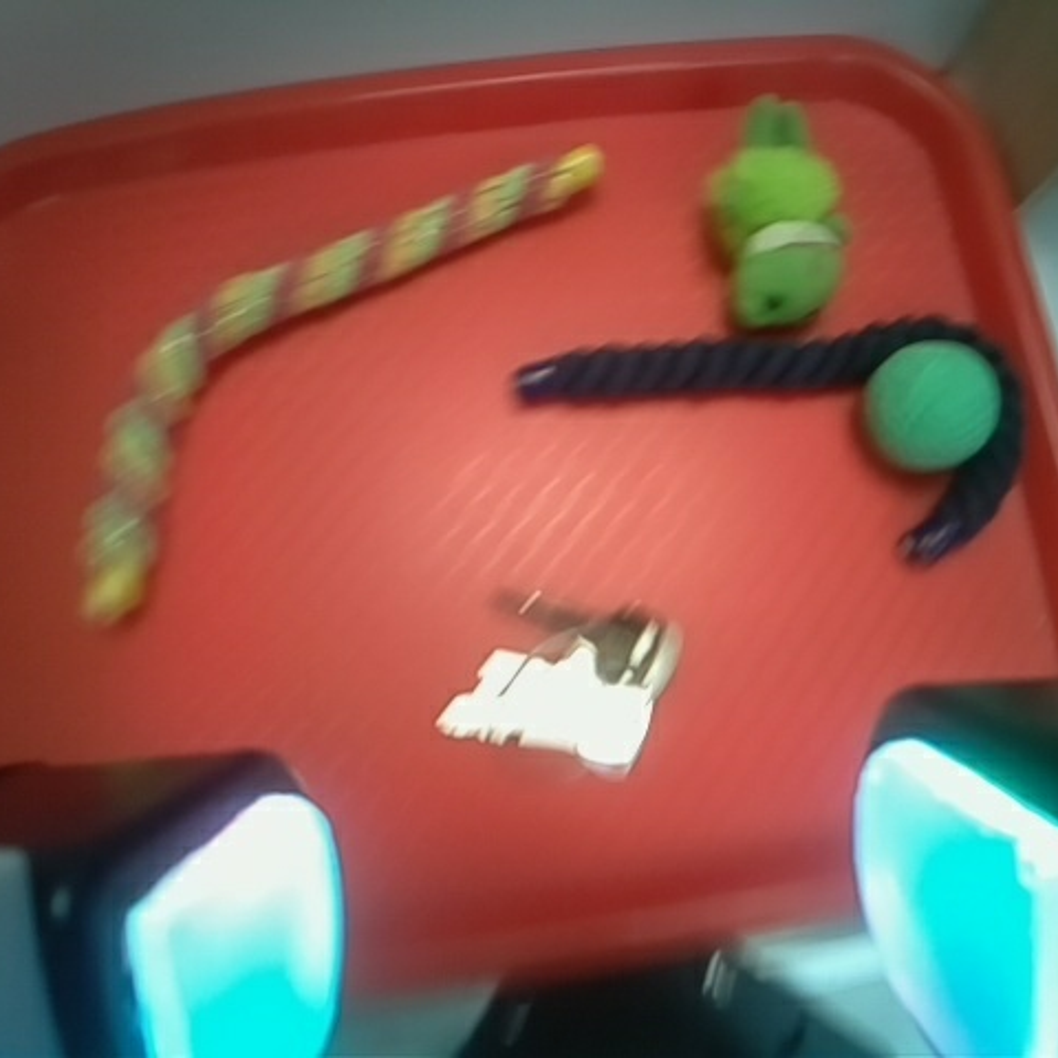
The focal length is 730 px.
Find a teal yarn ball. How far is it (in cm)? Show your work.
Pixel: (933, 397)
Endpoints: (865, 405), (999, 405)
Span in the image = 999 - 865 = 134 px
Real span ≈ 4.1 cm
Depth = focal length * real span / span in the image = 730 * 4.1 / 134 = 22.3 cm
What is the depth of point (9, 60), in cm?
22.9
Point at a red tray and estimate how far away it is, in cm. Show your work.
Pixel: (369, 486)
Endpoints: (462, 66), (560, 967)
Span in the image = sqrt((560 - 462)^2 + (967 - 66)^2) = 906 px
Real span ≈ 30.9 cm
Depth = focal length * real span / span in the image = 730 * 30.9 / 906 = 24.9 cm
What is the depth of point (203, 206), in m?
0.258
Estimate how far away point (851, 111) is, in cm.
27.9
